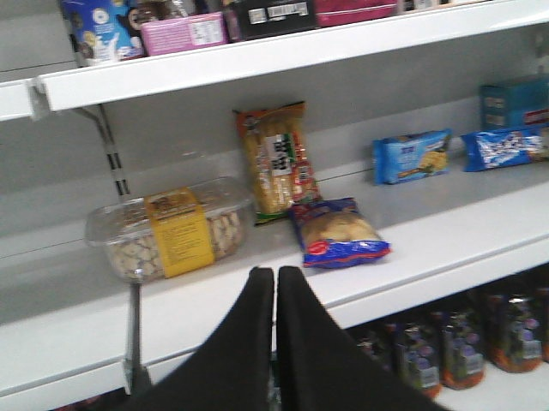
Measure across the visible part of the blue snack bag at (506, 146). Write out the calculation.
Physical span ~ 7.1 cm
Edge pixels: (504, 128), (508, 165)
Apparent span = sqrt((508 - 504)**2 + (165 - 128)**2) = 37 px
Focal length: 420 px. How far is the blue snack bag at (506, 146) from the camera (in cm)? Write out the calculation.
Distance from the camera = focal length * physical span / apparent span = 420 * 7.1 / 37 = 80.6 cm
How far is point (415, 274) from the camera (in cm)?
51.9
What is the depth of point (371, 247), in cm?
54.7
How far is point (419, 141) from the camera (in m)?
0.784
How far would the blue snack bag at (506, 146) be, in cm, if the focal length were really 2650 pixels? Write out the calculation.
Distance from the camera = focal length * physical span / apparent span = 2650 * 7.1 / 37 = 508.5 cm
